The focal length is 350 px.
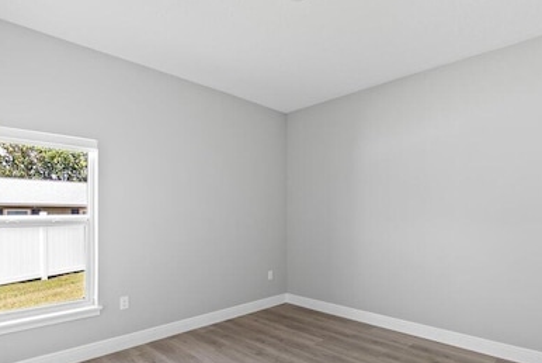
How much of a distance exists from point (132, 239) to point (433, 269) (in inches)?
116

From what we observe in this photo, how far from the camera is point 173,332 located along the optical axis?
3.49 metres

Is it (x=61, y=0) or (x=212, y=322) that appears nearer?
(x=61, y=0)

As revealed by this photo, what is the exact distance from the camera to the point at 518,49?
3035 millimetres

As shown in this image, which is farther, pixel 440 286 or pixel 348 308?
pixel 348 308

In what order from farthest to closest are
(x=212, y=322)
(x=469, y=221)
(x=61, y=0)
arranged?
(x=212, y=322)
(x=469, y=221)
(x=61, y=0)

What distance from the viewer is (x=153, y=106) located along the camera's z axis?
358cm

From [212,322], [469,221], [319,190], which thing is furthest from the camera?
[319,190]

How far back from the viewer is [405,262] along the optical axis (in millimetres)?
3607

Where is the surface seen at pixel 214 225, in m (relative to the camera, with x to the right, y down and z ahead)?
(-0.64, 0.53, 4.02)

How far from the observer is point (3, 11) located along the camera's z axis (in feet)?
8.85

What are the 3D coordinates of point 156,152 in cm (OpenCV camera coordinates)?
(-113, -26, 356)

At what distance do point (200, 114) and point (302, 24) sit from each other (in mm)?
1602

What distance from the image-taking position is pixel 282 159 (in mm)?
4946

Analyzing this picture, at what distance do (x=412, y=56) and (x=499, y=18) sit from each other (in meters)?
0.74

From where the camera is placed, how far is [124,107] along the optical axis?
3.36 meters

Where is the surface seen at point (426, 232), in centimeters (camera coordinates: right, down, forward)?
(158, 53, 347)

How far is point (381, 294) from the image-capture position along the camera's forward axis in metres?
3.76

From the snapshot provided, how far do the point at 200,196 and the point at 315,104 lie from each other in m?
1.95

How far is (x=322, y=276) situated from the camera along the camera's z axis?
14.4ft

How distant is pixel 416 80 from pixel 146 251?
126 inches

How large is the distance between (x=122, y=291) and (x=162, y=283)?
397mm

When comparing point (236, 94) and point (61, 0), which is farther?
point (236, 94)
